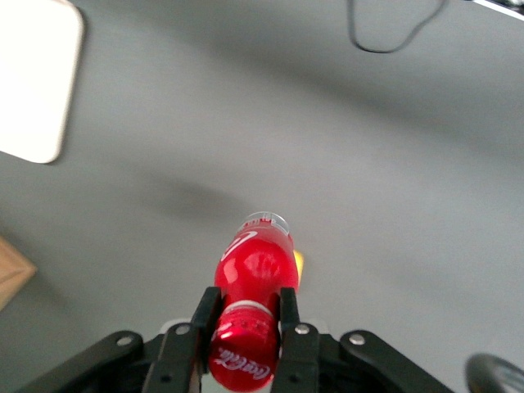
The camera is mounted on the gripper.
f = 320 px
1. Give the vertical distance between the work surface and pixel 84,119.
Around 0.0in.
